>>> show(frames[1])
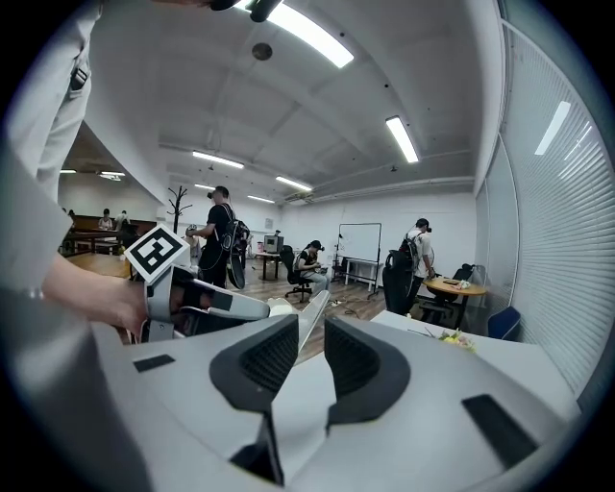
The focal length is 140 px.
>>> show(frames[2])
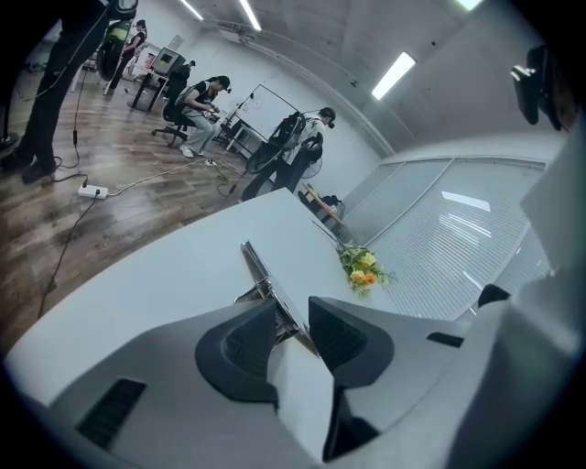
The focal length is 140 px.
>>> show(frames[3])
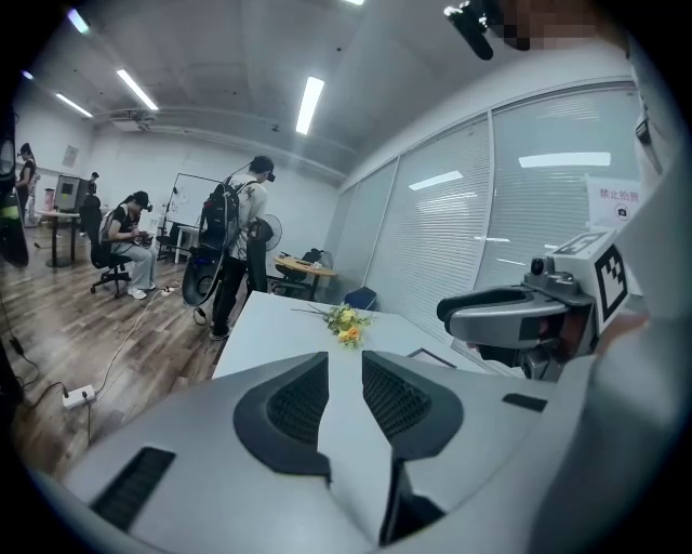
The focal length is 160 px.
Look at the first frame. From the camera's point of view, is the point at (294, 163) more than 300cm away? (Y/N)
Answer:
Y.
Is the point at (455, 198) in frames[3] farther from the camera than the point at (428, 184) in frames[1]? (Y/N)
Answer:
N.
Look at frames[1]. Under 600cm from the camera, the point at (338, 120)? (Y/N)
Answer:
Y.
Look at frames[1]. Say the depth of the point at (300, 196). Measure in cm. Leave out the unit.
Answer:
570
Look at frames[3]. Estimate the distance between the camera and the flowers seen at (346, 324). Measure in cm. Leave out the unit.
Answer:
61
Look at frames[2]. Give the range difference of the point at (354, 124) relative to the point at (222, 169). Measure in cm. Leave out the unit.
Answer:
76
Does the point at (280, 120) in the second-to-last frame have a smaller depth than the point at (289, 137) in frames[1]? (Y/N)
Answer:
Y.
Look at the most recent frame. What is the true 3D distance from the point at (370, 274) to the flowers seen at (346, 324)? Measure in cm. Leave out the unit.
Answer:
120
